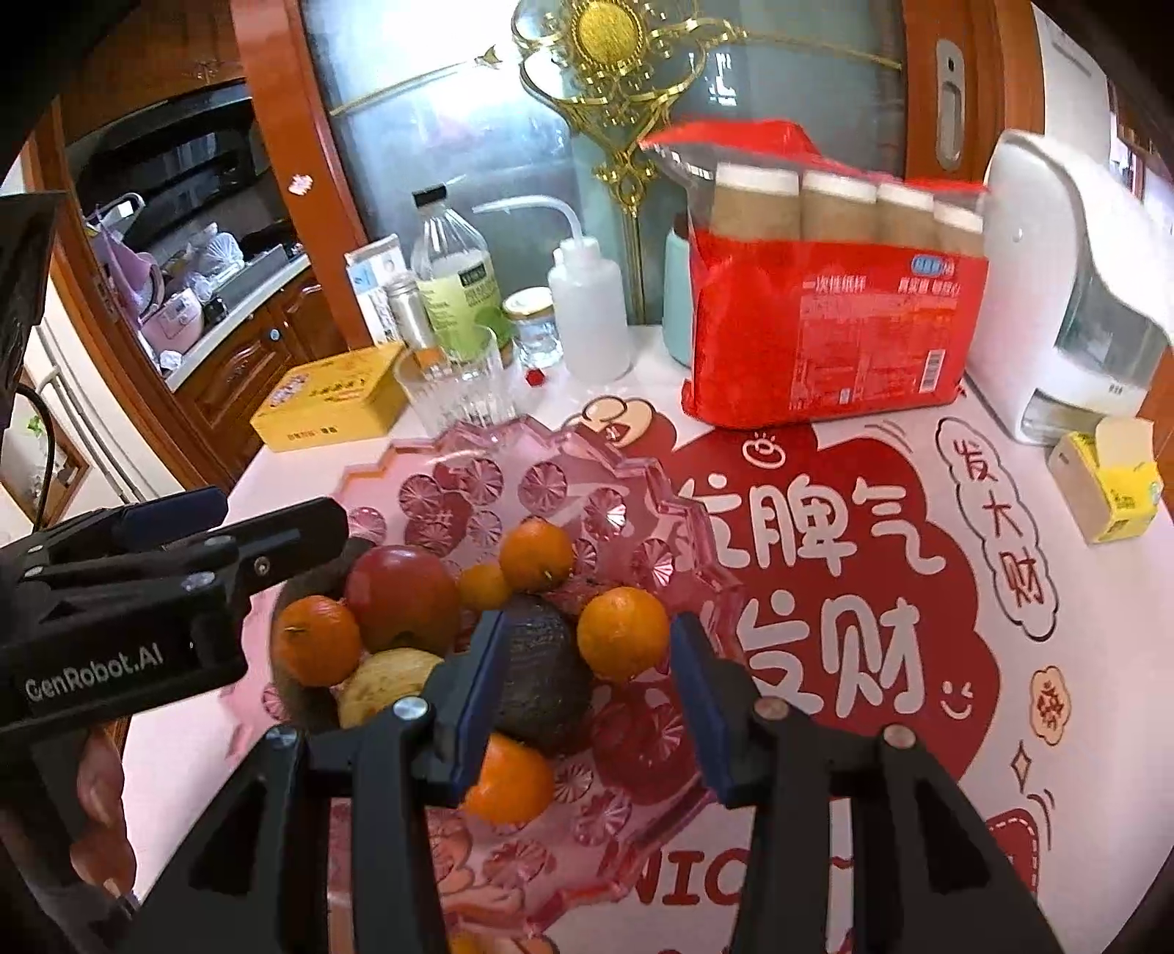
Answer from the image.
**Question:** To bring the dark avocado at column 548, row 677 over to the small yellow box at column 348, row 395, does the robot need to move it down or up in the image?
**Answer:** Up.

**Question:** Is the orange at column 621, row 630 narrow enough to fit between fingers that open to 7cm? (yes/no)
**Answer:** Yes.

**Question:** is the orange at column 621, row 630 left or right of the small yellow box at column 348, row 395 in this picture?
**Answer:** Right.

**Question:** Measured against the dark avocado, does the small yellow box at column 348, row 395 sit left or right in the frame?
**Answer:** Left.

